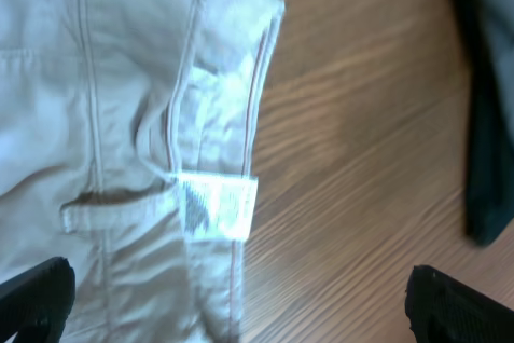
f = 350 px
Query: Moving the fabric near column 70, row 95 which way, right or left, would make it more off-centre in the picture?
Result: left
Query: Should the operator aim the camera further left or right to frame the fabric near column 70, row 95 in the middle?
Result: left
